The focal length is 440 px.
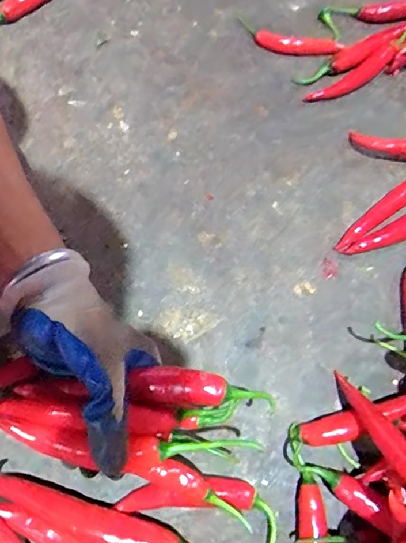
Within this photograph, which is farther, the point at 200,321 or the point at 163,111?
the point at 163,111

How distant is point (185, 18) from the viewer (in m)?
0.505

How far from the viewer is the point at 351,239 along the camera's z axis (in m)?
0.396

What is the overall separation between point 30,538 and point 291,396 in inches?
8.48

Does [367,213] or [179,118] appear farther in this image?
[179,118]

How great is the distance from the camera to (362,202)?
41.7cm

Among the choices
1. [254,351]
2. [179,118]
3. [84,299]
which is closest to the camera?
[84,299]

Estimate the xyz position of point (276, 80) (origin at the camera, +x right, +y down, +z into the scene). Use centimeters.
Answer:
(7.7, -20.3, 47.1)

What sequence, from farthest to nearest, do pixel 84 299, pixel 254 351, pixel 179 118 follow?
pixel 179 118 > pixel 254 351 > pixel 84 299

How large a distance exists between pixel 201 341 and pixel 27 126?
285mm

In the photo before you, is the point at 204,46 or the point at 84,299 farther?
the point at 204,46

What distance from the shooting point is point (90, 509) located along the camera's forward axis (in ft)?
1.020

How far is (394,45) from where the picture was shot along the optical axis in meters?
0.458

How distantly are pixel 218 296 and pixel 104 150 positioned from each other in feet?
0.624

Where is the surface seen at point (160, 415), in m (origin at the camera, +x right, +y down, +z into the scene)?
(-0.028, 0.093, 0.292)

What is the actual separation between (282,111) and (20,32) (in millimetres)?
316

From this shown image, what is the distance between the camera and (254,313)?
0.383 metres

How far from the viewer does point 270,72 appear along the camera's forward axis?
0.475 m

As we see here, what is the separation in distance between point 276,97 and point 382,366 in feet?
0.921

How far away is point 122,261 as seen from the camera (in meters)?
0.393

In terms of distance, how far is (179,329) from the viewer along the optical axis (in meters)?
0.375

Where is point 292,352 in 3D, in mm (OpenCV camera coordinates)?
(73, 66, 373)

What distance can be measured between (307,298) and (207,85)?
0.825 feet
